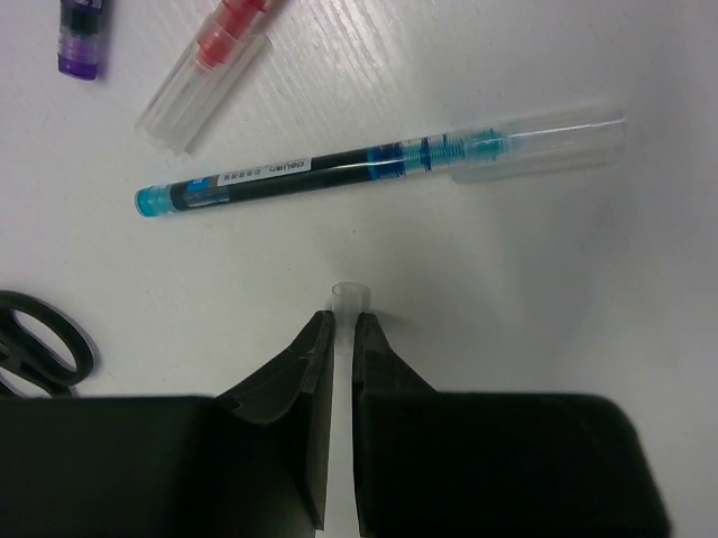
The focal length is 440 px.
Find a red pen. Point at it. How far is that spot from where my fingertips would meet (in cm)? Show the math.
Where the fingertips would meet: at (344, 323), depth ≈ 14.9 cm
Red pen: at (230, 38), depth ≈ 11.6 cm
Ahead = object depth - fingertip depth = 11.6 - 14.9 = -3.3 cm
Right of the fingertips ≈ -2.9 cm
Down from the fingertips ≈ -7.9 cm
Total distance = sqrt(ahead^2 + right^2 + down^2) = sqrt((-3.3)^2 + (-2.9)^2 + (-7.9)^2) = 9.0 cm
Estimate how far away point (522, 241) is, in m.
0.131
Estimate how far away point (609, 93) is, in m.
0.111
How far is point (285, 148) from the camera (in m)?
0.130
